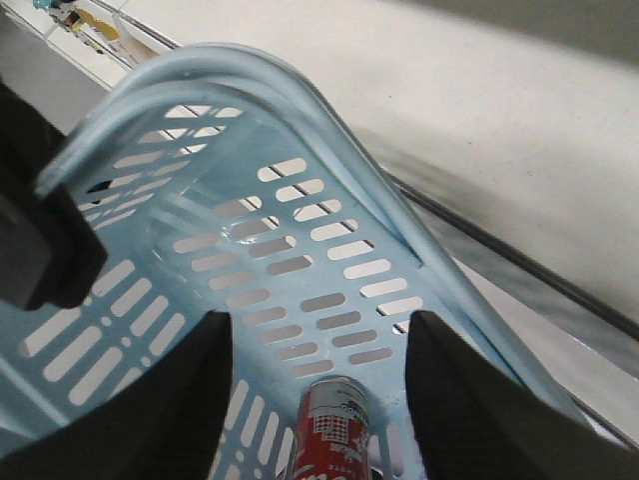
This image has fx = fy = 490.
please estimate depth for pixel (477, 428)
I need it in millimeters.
76 mm
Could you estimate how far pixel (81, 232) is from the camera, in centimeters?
13.4 cm
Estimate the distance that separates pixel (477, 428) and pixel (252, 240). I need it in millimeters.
245 mm
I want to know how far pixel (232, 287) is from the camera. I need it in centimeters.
33.2 cm
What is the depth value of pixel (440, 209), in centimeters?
34.5 cm
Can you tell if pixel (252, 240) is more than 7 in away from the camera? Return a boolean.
True
